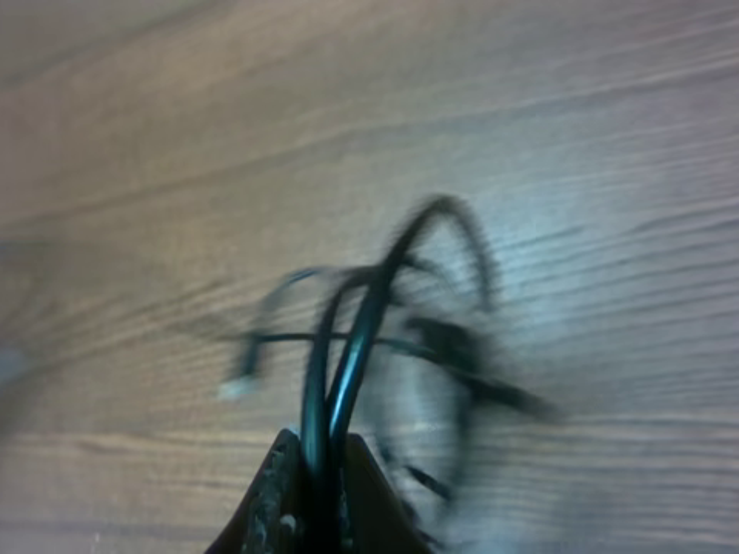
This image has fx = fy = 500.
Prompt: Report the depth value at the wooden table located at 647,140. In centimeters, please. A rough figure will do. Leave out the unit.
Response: 33

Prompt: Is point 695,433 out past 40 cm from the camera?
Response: No

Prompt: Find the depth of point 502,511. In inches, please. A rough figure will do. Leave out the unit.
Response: 13

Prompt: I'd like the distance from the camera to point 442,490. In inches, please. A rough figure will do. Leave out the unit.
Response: 13

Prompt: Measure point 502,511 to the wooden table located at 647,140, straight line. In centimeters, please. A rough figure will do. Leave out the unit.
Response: 25

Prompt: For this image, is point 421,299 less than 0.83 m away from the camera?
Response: Yes

